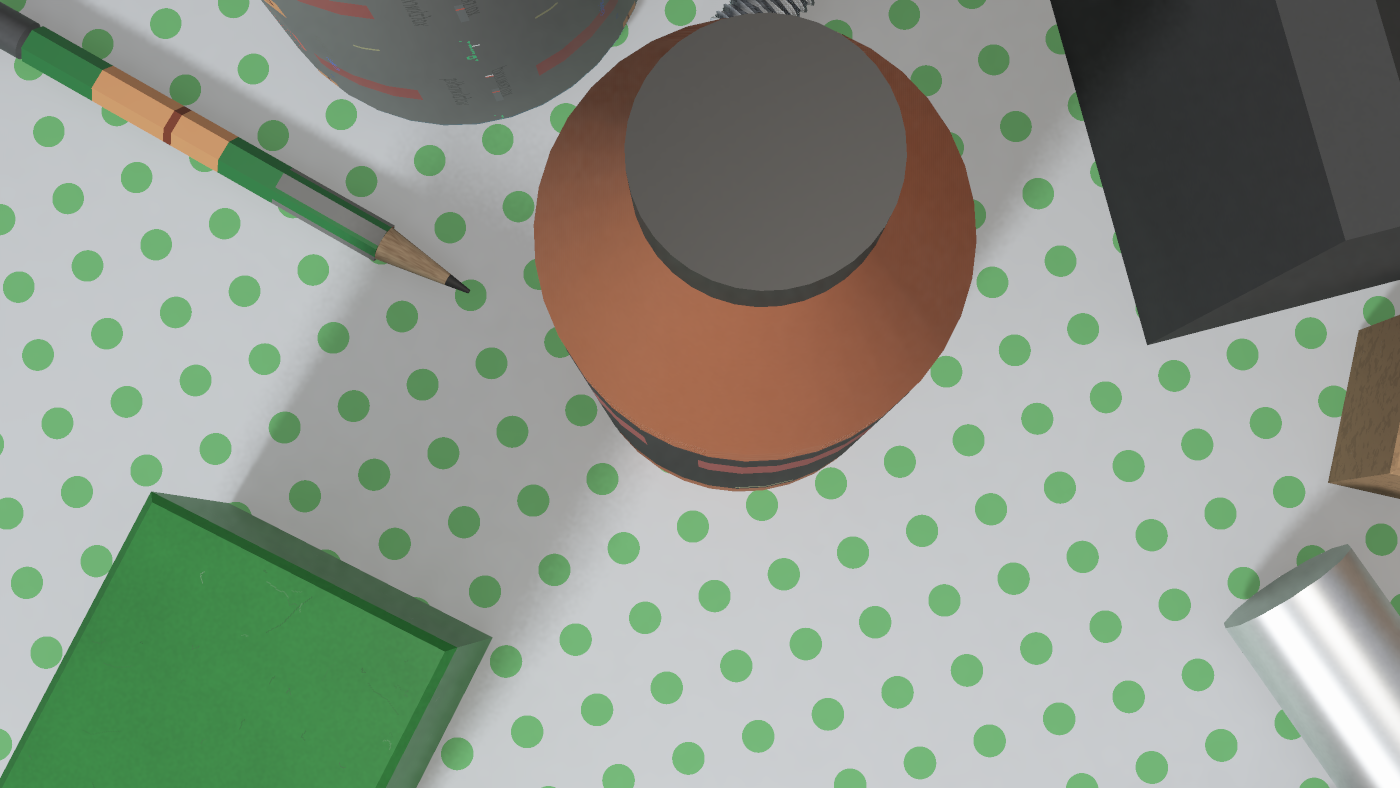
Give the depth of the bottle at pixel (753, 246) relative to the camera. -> 213 mm
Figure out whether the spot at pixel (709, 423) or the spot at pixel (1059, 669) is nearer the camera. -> the spot at pixel (709, 423)
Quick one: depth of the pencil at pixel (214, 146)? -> 379 mm
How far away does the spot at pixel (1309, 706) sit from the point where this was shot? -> 356 mm
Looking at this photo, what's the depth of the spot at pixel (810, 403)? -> 254 mm
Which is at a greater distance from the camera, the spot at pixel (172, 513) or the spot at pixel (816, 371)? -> the spot at pixel (172, 513)
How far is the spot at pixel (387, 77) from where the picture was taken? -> 349 mm
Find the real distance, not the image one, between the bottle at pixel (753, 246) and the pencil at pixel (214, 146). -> 195 mm
